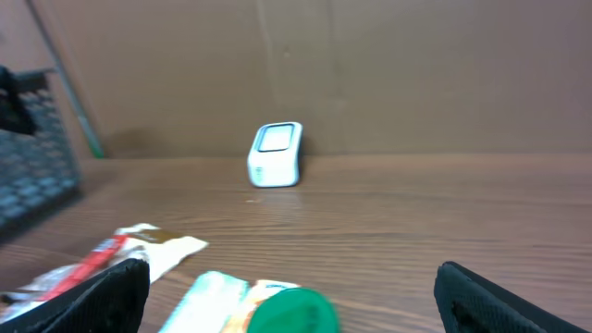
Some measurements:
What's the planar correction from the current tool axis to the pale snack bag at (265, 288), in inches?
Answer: Left by 1.1 inches and down by 6.8 inches
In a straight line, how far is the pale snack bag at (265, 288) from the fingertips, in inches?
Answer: Approx. 9.2 inches
